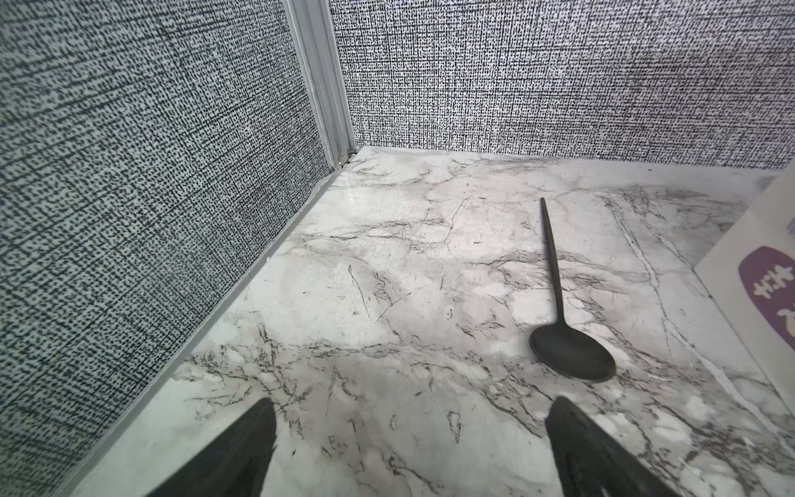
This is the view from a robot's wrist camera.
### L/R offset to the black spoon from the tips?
Right 10 centimeters.

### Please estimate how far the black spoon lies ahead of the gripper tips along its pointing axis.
7 centimeters.

